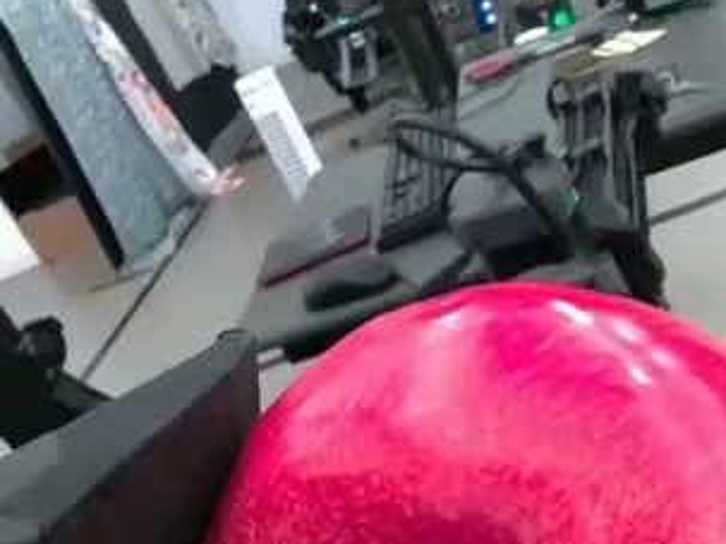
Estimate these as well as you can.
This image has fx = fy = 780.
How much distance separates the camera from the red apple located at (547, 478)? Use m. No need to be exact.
0.07 m or so.

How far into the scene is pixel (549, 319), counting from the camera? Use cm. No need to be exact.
Roughly 8 cm.

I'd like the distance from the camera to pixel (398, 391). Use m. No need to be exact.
Around 0.08 m.

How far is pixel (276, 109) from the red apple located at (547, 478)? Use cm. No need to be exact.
Around 309 cm.

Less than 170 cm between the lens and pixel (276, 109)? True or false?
False

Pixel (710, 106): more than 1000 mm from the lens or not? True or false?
False

